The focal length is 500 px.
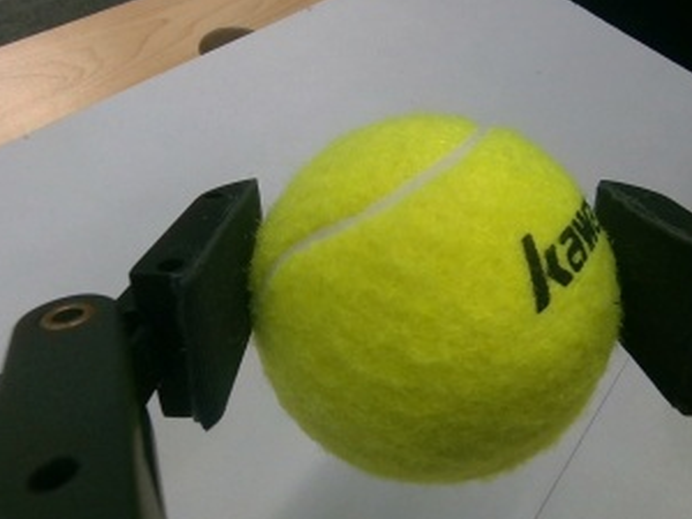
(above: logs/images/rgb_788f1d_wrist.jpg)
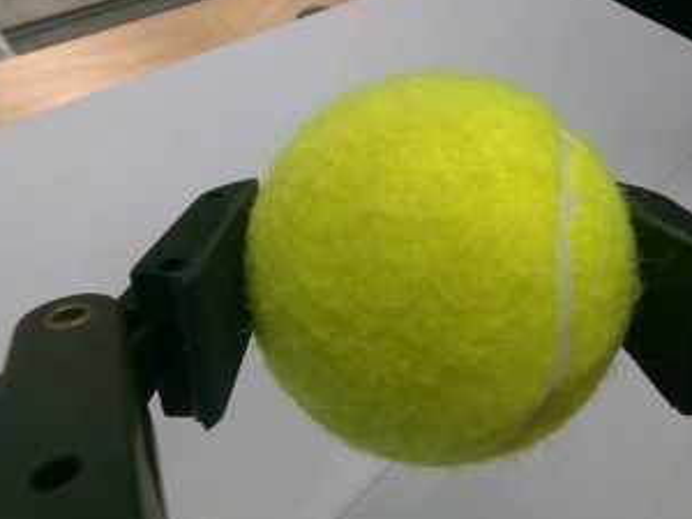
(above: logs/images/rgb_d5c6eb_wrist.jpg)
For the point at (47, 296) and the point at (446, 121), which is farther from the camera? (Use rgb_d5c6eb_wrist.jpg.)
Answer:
the point at (47, 296)
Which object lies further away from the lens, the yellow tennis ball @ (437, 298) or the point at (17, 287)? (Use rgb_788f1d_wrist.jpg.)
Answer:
the point at (17, 287)
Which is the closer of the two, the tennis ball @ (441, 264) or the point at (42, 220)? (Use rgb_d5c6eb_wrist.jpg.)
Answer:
the tennis ball @ (441, 264)
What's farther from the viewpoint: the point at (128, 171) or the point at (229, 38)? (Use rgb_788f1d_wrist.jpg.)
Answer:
the point at (229, 38)
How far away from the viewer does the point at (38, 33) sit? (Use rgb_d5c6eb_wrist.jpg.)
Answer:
~63.2 inches
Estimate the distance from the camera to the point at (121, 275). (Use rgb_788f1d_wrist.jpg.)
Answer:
~9.1 inches
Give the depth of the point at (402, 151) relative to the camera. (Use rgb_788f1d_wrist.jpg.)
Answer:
~2.6 inches
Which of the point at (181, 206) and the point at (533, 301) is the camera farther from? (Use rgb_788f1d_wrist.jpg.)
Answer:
the point at (181, 206)
